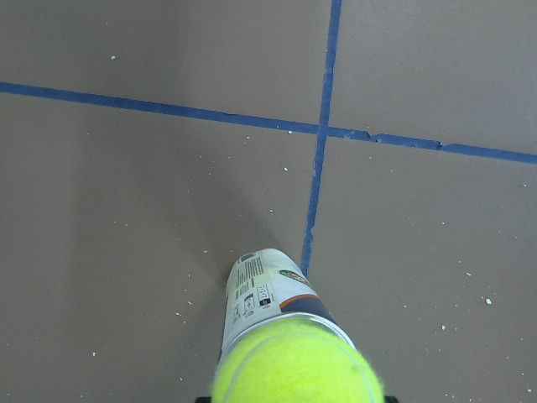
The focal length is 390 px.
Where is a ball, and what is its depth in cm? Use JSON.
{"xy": [289, 360], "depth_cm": 16.6}
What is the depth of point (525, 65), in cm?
41.2
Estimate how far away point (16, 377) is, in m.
0.395
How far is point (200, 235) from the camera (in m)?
0.398
